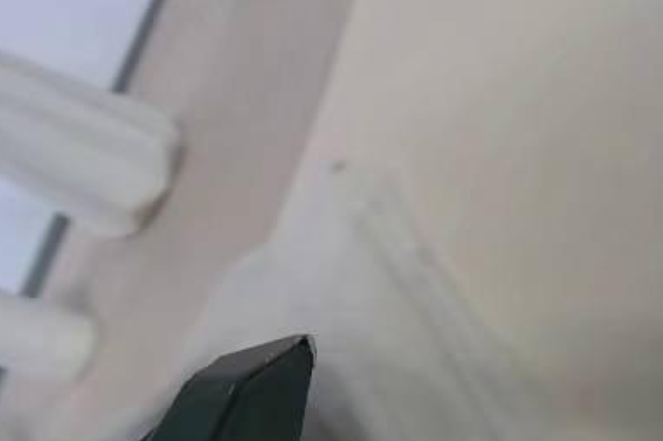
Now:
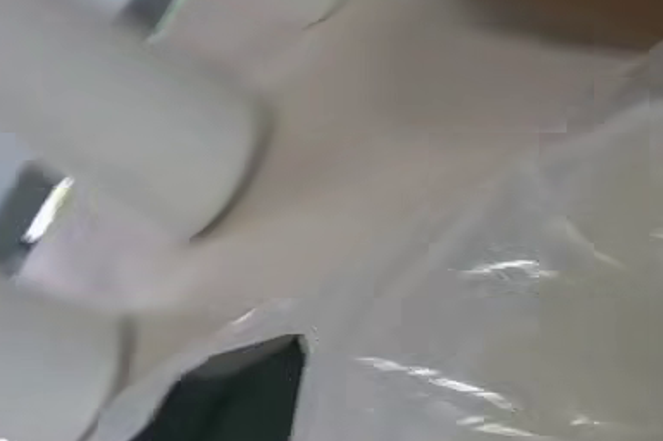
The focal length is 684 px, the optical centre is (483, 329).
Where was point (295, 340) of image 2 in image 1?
on the gripper
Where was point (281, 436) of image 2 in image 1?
on the gripper
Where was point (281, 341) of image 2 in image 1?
on the gripper
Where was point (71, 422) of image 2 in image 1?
out of view
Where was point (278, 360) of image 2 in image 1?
on the gripper
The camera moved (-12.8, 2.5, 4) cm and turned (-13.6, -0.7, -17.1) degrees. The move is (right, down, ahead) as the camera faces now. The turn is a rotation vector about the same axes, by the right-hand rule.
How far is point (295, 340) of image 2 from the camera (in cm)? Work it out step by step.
Match in image 1: it moves with the camera, so can't triangulate
Depth ≈ 9.8 cm
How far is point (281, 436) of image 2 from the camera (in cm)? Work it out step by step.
Match in image 1: it moves with the camera, so can't triangulate
Depth ≈ 9.4 cm
